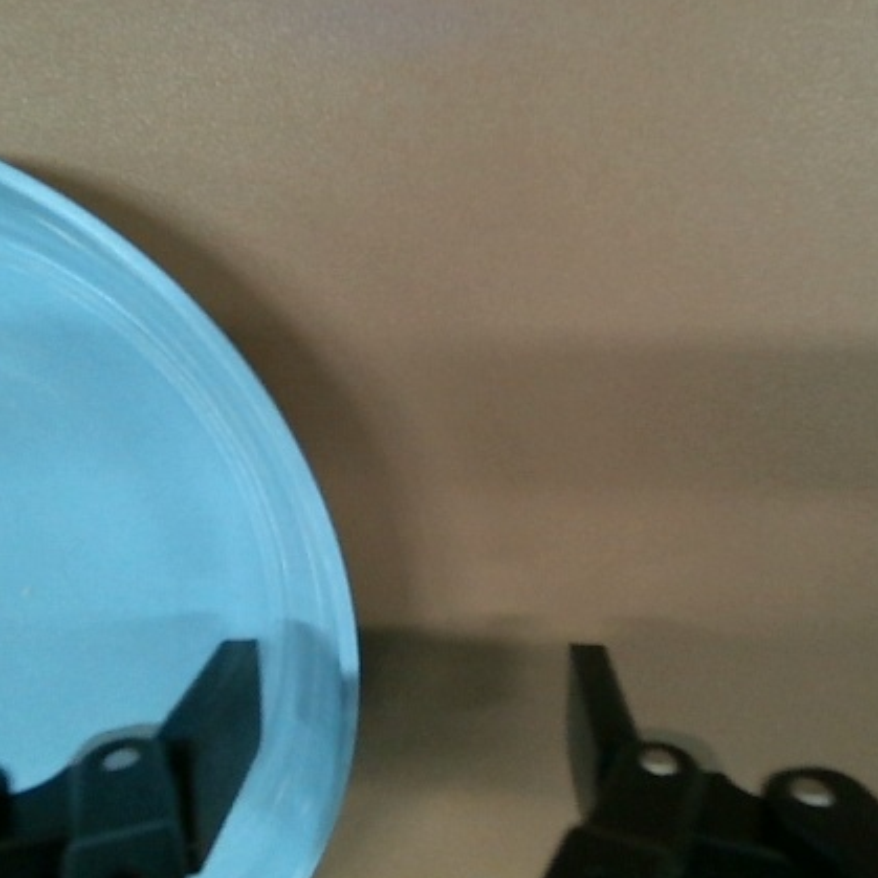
**left or right of the gripper, the blue plate located at (55, 491)? Format: JSON**
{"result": "left"}

**Up or down, going by the wrist camera, to point the end effector at the blue plate located at (55, 491)? Format: JSON**
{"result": "up"}

**Estimate the distance between the camera and the blue plate located at (55, 491). In cm, please. Format: JSON**
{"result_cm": 16.1}

